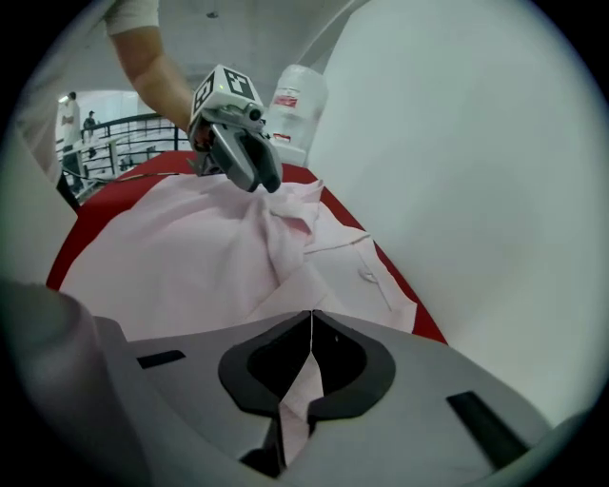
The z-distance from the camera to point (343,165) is 49.4 cm.
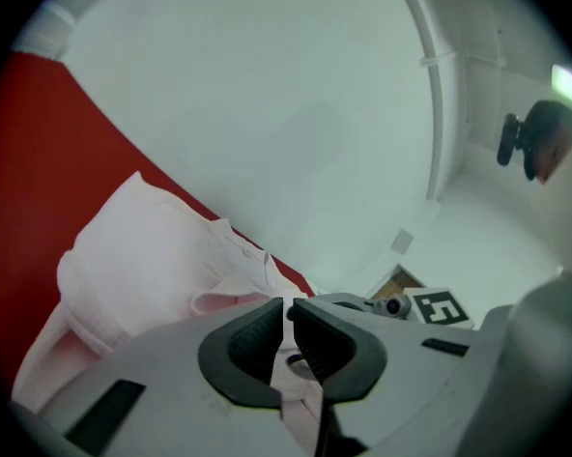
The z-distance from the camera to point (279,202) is 47.6 cm.
